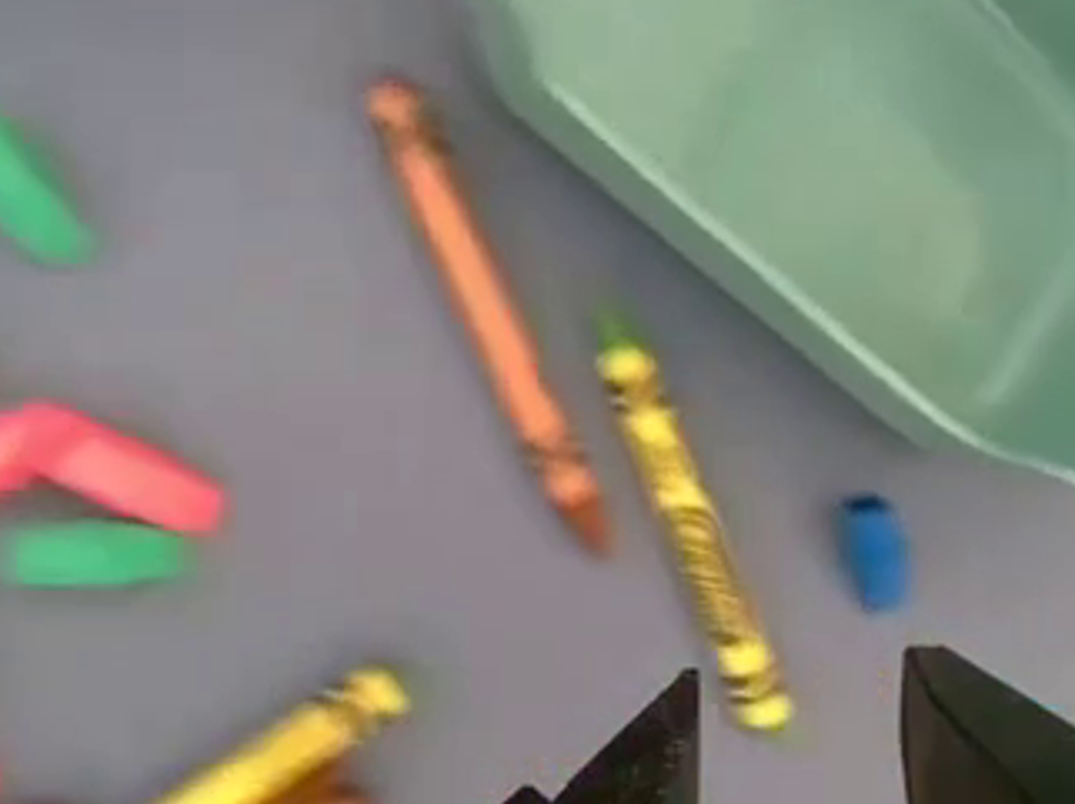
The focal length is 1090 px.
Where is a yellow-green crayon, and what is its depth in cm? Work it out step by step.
Pixel: (659, 452)
Endpoints: (608, 314), (772, 730)
Size in the image = sqrt((772 - 608)^2 + (730 - 314)^2) = 447 px
Actual size ≈ 8.8 cm
Depth = focal length * actual size / size in the image = 1090 * 8.8 / 447 = 21.5 cm
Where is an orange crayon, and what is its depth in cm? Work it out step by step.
Pixel: (402, 115)
Endpoints: (385, 82), (598, 553)
Size in the image = sqrt((598 - 385)^2 + (553 - 82)^2) = 517 px
Actual size ≈ 9.2 cm
Depth = focal length * actual size / size in the image = 1090 * 9.2 / 517 = 19.4 cm
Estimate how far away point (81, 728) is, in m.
0.180
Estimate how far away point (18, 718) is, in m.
0.176
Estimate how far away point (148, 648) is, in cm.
18.3
